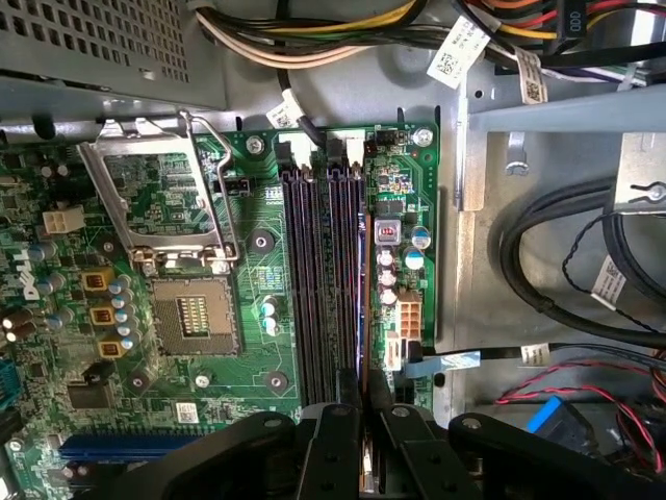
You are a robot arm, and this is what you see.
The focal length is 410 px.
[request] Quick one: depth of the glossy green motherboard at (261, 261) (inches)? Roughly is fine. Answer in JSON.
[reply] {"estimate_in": 8}
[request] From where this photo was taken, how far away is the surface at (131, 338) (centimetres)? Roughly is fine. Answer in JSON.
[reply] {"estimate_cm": 20}
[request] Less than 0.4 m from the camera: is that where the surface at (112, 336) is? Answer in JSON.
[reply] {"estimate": true}
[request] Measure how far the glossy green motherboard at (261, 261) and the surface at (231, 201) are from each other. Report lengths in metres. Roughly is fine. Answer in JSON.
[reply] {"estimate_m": 0.03}
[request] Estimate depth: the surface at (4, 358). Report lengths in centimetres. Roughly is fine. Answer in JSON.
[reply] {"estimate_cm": 22}
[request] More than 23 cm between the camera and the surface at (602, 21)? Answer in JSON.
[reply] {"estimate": false}
